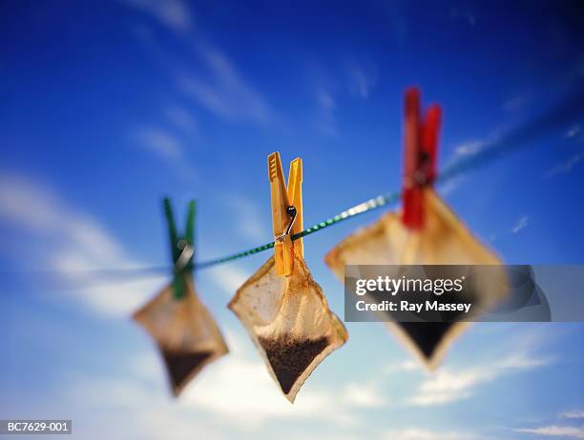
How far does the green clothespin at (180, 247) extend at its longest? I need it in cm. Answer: ~6.7 cm.
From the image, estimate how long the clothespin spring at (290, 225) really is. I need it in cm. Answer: ~2.3 cm.
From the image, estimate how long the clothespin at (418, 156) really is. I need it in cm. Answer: ~6.6 cm.
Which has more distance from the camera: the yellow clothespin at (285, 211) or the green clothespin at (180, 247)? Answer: The green clothespin.
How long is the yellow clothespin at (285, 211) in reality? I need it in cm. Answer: ~7.4 cm.
